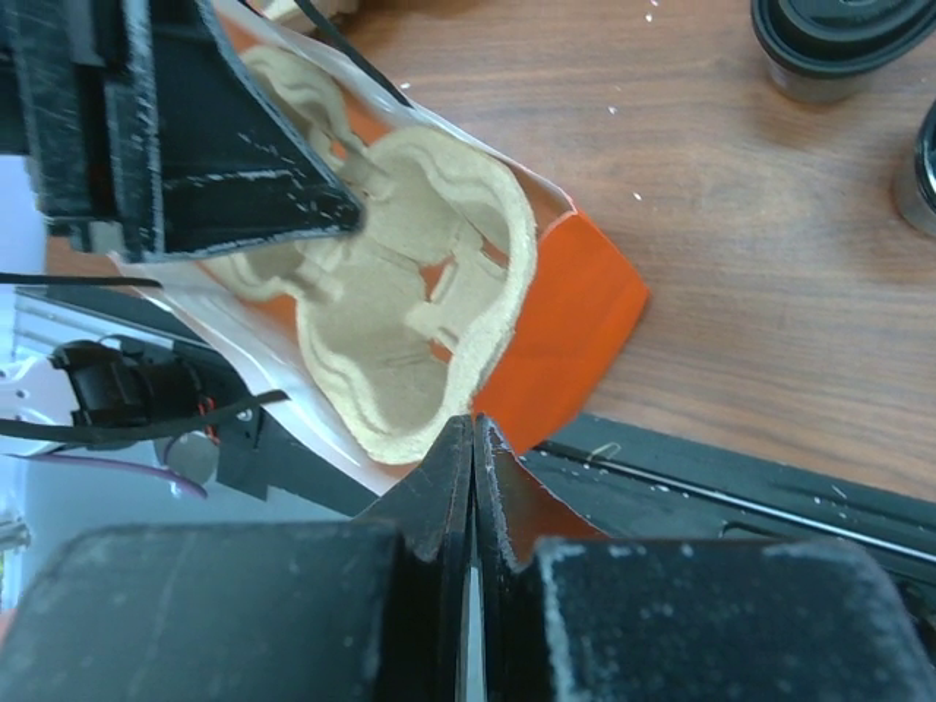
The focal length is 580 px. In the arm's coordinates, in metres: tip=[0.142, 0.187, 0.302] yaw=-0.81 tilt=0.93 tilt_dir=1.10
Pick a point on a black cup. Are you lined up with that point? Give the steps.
Black cup: pixel (824, 44)
Going straight down, the gripper lands at: (644, 375)
Offset right in the picture ≈ 0.100 m
Offset up in the picture ≈ 0.164 m
Picture right, in the arm's axes = (cos(yaw), sin(yaw)) = (cos(-0.81), sin(-0.81)) = (0.689, -0.724)
Picture up, in the arm's axes = (-sin(yaw), cos(yaw)) = (0.724, 0.689)
Move = offset right * picture right + offset up * picture up = 0.100 * (0.689, -0.724) + 0.164 * (0.724, 0.689) = (0.188, 0.041) m
New position = tip + move = (0.142, 0.187) + (0.188, 0.041) = (0.330, 0.228) m
Length of the move = sqrt(0.188^2 + 0.041^2) = 0.192 m
Lined up (within 0.02 m)? 0.192 >= 0.02, so no
